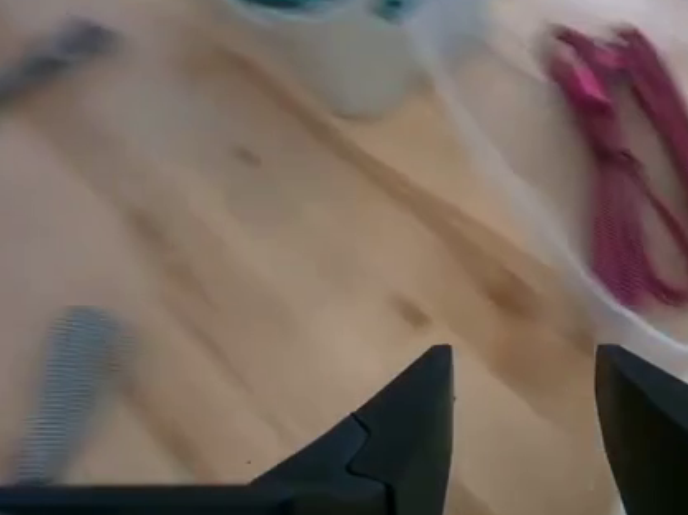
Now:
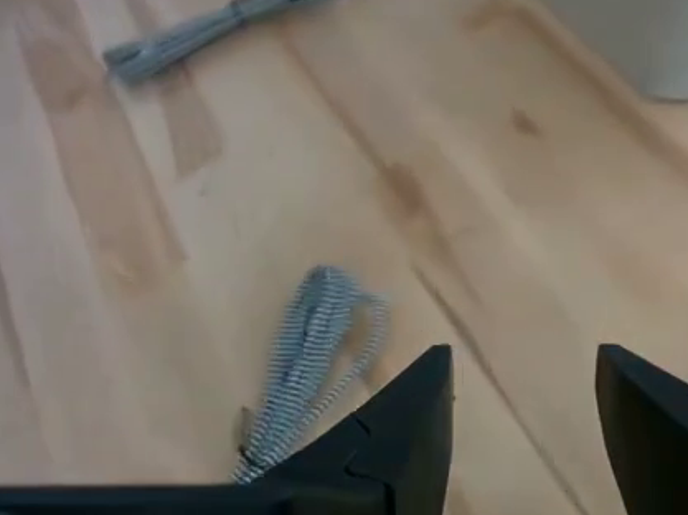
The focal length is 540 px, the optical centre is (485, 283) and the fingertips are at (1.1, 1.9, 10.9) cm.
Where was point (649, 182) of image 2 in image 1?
[346, 189]
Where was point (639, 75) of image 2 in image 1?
[332, 99]
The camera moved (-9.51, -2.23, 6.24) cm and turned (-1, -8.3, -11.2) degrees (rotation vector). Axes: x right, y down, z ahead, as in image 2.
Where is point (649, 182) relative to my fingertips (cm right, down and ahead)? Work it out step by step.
Same point in image 1: (346, 189)
Lens distortion: small
Corrected for the turn = (346, 189) rotated by (1, 8.3, 11.2) degrees = (447, 164)
Parallax in x = 447 - 649 = -202 px
Pixels from centre = 447 - 485 = -38 px
Depth = (focal length × move right - pixels from centre × move ahead) / parallax = (540 × (-9.51) - (-38) × 6.24) / (-202) = (-5135.4 - (-237.12)) / (-202) = -4898.28 / (-202) = 24.2 cm
Right of the camera = (x - centre x) × depth / focal length = (649 - 485) × 24.2 / 540 = 7.3 cm
Down from the camera = (y - centre y) × depth / focal length = (182 - 283) × 24.2 / 540 = -4.5 cm
From the fingertips = (right, down, depth) - fingertips = (7.3, -4.5, 24.2) - (1.1, 1.9, 10.9) = (6.2, -6.4, 13.3) cm
Between the fingers? no
